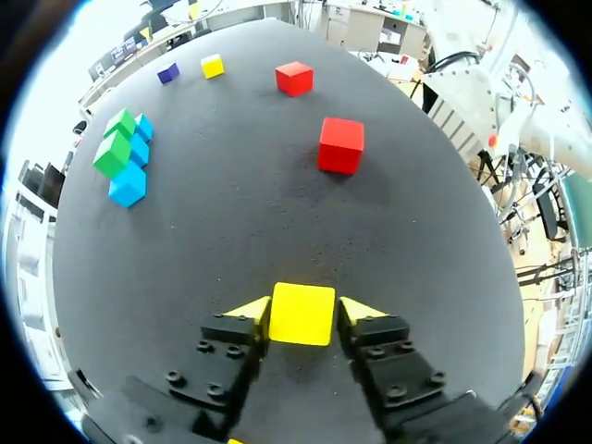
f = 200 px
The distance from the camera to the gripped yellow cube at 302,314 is 9 cm.
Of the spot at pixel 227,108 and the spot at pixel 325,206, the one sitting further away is the spot at pixel 227,108.
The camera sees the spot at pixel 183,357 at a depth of 10 cm.
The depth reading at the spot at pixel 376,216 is 14 cm.
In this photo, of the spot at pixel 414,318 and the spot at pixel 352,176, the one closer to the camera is the spot at pixel 414,318.
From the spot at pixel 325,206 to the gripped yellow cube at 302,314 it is 8 cm.
